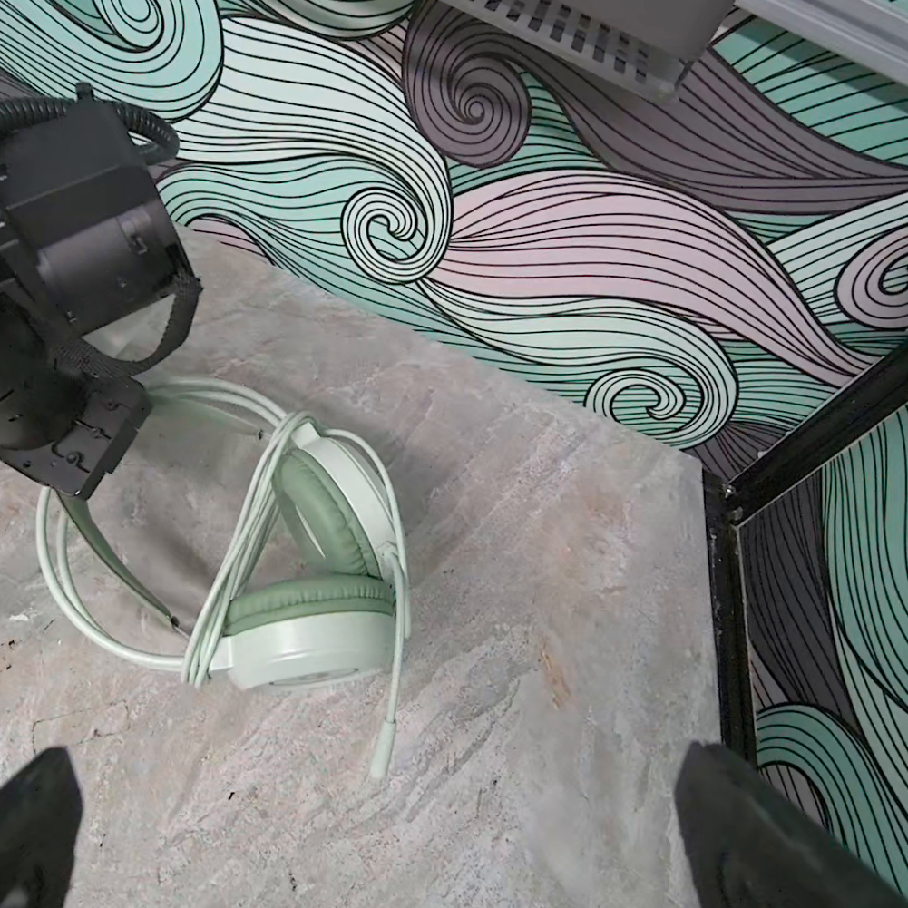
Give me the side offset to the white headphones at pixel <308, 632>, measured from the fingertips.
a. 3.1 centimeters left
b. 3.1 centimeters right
a
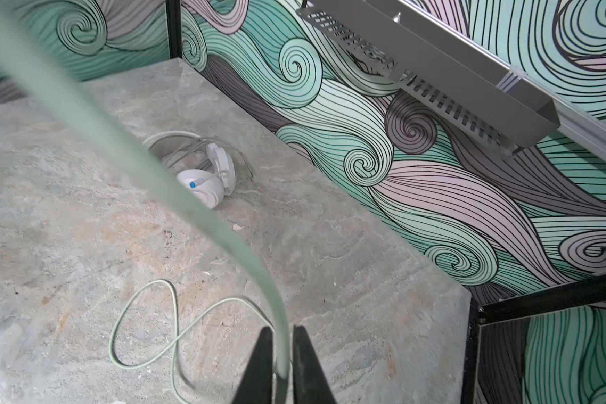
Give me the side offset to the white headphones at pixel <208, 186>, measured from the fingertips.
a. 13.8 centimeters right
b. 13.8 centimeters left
b
